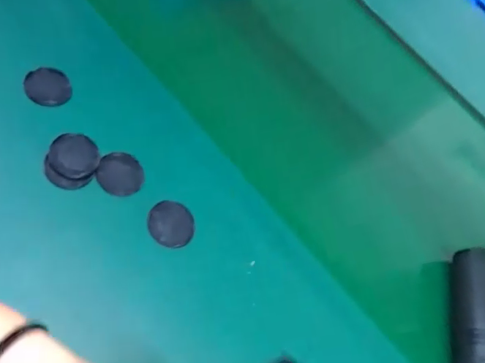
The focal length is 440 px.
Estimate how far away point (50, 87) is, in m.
0.487
